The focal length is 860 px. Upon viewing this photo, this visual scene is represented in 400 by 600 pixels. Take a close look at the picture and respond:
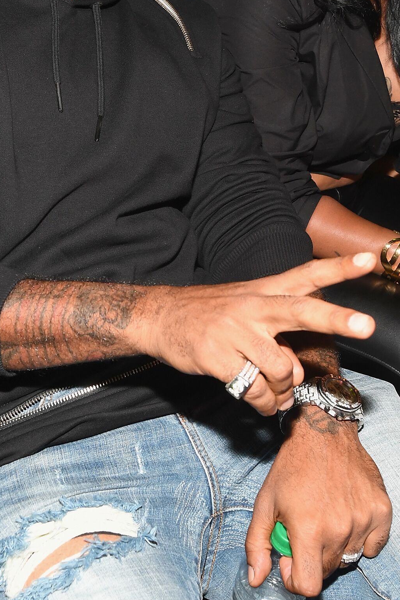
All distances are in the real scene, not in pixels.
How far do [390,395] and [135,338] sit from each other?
1.74 ft

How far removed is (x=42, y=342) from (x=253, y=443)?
1.38ft

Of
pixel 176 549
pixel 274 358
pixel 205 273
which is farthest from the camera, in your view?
pixel 205 273

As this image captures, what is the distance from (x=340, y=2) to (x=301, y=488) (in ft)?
3.14

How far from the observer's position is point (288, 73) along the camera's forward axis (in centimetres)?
157

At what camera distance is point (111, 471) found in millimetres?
1135

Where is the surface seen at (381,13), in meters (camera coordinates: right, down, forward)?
(0.38, -0.59, 1.75)

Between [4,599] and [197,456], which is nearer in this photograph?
[4,599]

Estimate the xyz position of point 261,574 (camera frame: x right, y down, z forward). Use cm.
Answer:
(8, 34, 112)

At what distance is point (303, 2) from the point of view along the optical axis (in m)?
1.59

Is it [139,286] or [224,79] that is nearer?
[139,286]

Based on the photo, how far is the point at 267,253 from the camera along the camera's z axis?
4.27ft

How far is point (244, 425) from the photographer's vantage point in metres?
1.28

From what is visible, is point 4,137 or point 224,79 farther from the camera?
point 224,79

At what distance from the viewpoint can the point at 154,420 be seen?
4.01 feet

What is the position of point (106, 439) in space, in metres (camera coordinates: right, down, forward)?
(-0.12, 0.18, 1.17)

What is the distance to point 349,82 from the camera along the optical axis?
1650 millimetres

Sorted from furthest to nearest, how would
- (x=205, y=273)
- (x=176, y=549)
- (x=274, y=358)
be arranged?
1. (x=205, y=273)
2. (x=176, y=549)
3. (x=274, y=358)

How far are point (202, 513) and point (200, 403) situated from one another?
0.53 ft

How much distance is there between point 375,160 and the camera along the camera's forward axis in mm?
1833

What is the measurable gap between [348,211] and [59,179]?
26.5 inches

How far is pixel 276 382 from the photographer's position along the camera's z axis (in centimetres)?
95

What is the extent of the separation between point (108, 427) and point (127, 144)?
1.30 ft
